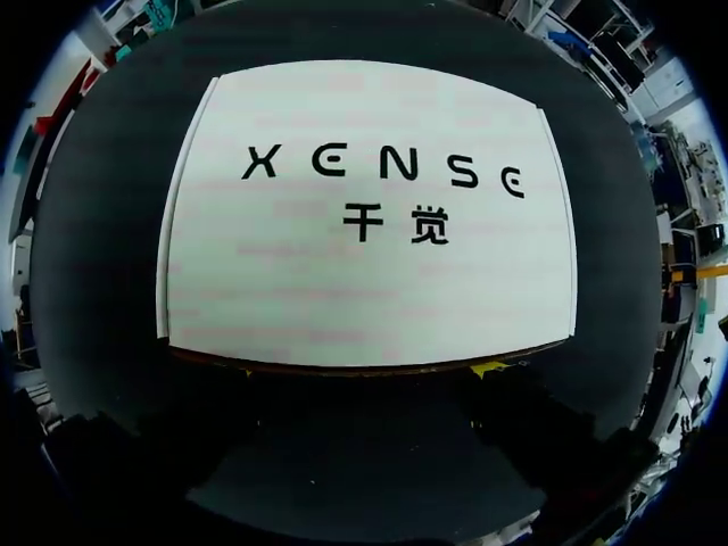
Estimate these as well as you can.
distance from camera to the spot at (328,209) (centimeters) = 7.7
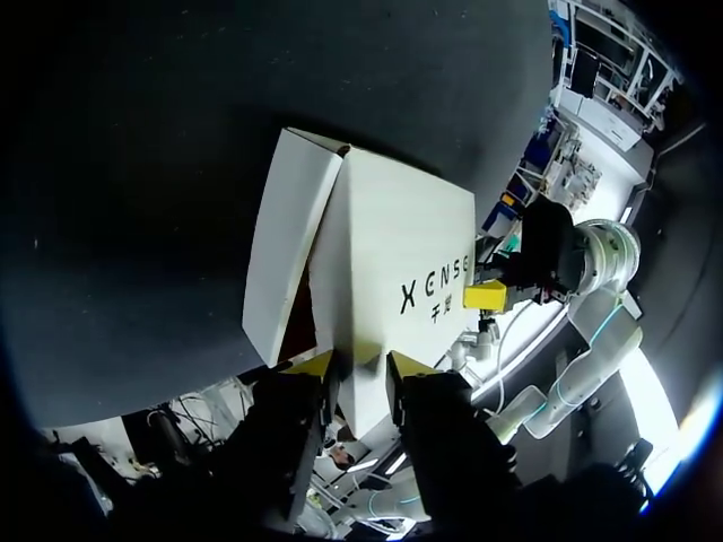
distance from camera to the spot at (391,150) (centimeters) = 15.5
